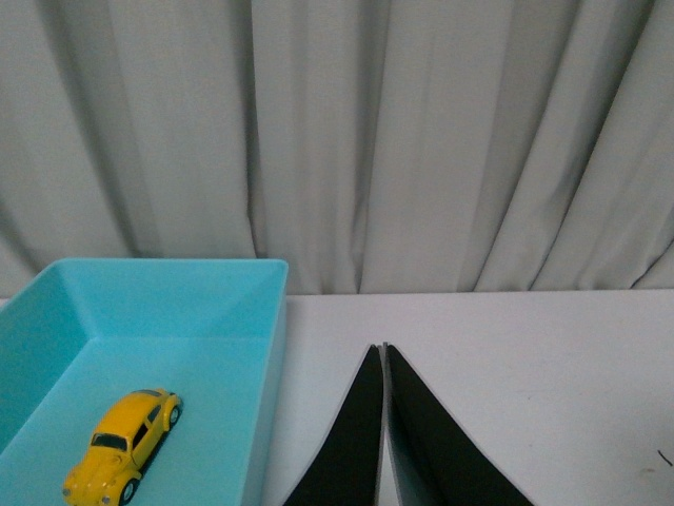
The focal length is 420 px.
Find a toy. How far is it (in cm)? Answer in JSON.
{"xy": [127, 436], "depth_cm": 30.7}
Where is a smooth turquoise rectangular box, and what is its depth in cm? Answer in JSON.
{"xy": [97, 331], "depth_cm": 46.2}
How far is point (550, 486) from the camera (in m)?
0.332
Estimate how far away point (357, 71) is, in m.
0.384
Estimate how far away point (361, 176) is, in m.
0.452
